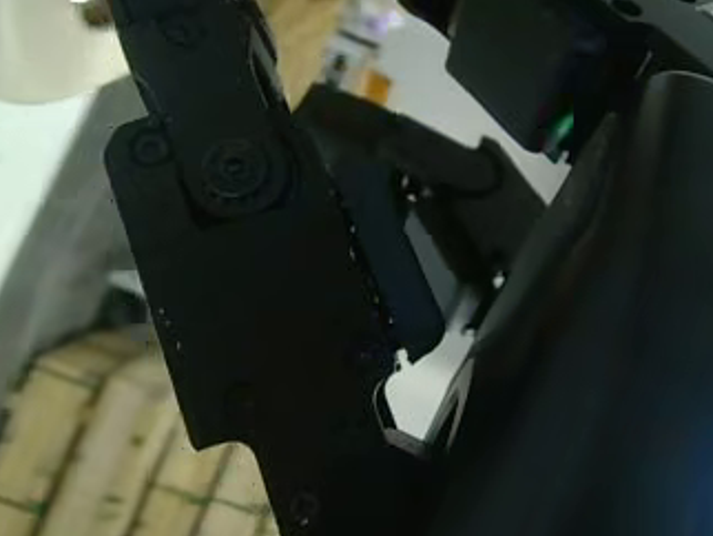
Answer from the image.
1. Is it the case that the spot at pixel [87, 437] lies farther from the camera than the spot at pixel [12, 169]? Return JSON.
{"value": true}
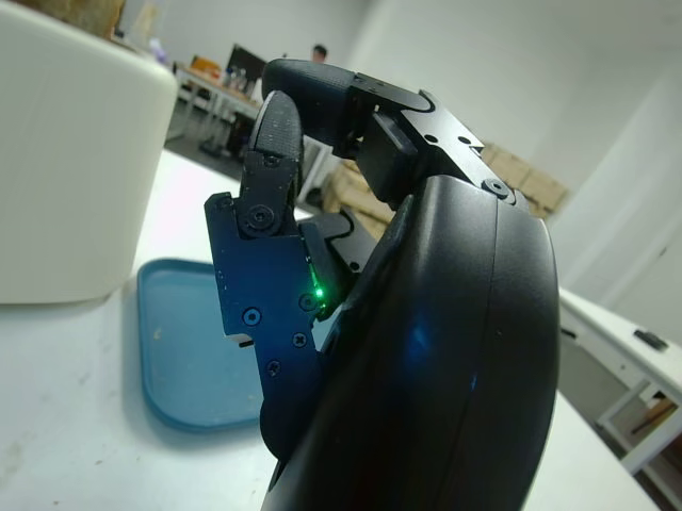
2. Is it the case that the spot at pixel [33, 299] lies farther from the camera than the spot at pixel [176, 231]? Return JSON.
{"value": false}
